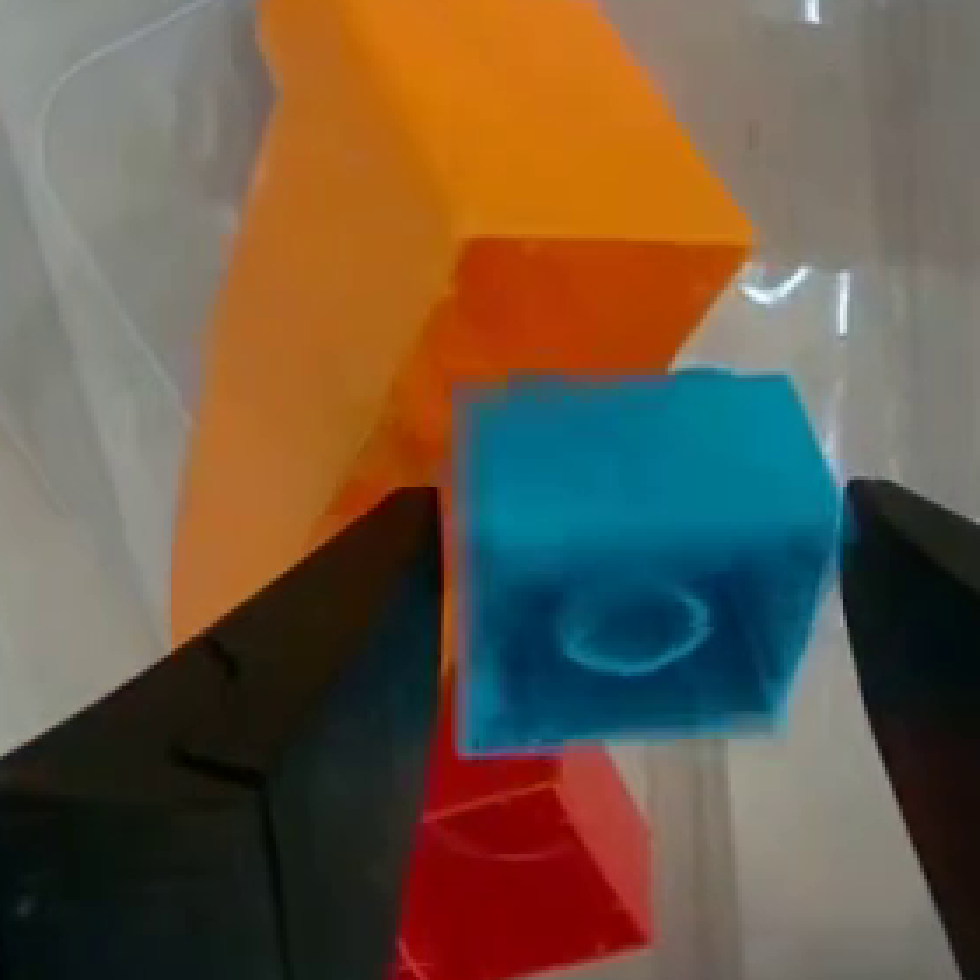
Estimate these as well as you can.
(1) the small blue brick near (642, 610), width
Measure in millimeters. A rough figure will do.
Solution: 30 millimetres
(2) Range to the orange brick near (463, 225), in millimeters? A rough figure will do.
Solution: 93 millimetres
(3) i need the depth for the small blue brick near (642, 610)
Measure in millimeters. A rough figure will do.
Solution: 92 millimetres
